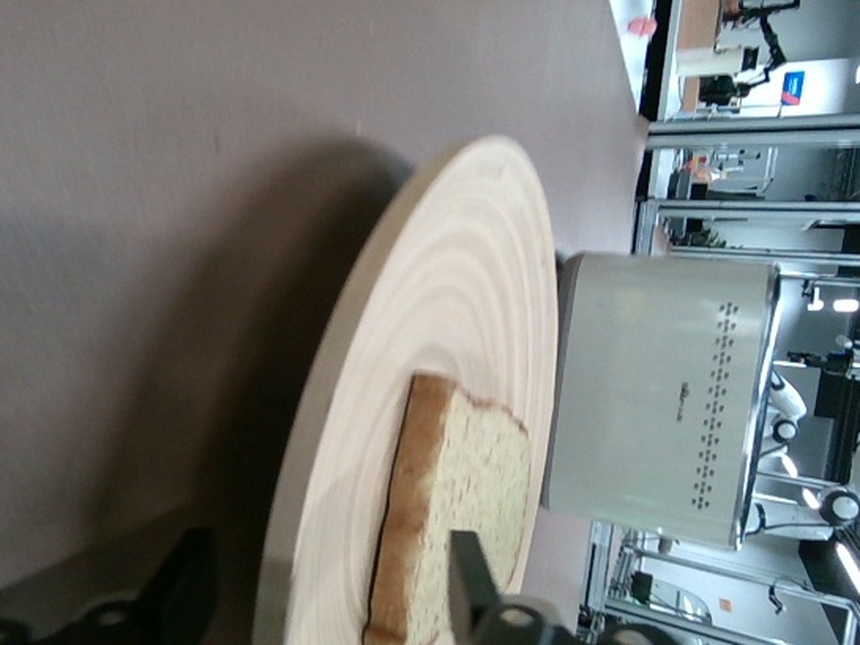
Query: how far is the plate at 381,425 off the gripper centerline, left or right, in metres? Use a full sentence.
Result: The sideways correction needed to align the end effector with the plate at 381,425 is 0.014 metres to the right.
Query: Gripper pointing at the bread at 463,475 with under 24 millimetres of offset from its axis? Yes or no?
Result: no
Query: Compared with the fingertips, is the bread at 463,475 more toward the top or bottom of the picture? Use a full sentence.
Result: The bread at 463,475 is closer to the top edge than the fingertips.
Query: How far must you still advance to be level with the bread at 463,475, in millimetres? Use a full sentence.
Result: Projected onto the approach axis, the distance from the fingertips to the bread at 463,475 comes to 89 millimetres.
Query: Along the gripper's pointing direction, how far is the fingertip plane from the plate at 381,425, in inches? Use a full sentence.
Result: In the gripper's forward direction, the gap from the tips to the plate at 381,425 measures 2.0 inches.
